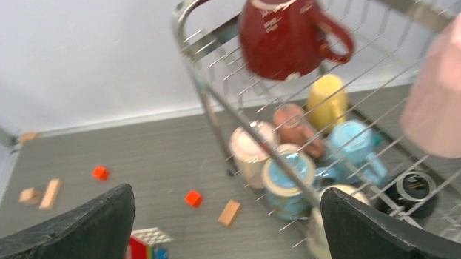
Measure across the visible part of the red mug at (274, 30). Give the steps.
Actual size ≈ 10.1 cm
Endpoints: (239, 41), (326, 14)
Size in the image = √((326 − 239)² + (41 − 14)²) = 91 px
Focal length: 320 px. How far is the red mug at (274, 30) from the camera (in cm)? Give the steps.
Depth = focal length × actual size / size in the image = 320 × 10.1 / 91 = 35.5 cm
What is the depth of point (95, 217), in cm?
10.8
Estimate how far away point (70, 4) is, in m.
0.601
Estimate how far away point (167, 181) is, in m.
0.750
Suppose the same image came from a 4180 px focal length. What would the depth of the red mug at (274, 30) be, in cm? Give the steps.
Depth = focal length × actual size / size in the image = 4180 × 10.1 / 91 = 463.9 cm
